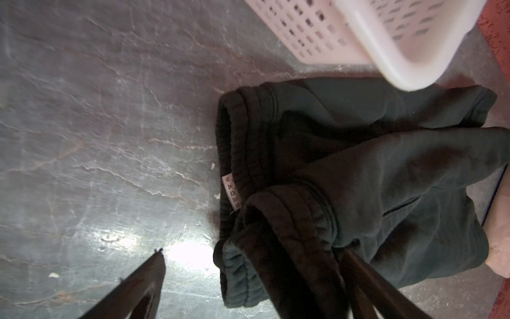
Tool tip up/down in camera frame to the basket at (386,41) = up
gripper approach distance the basket at (386,41) (cm) = 4.0
the basket at (386,41) left-right relation to gripper = right
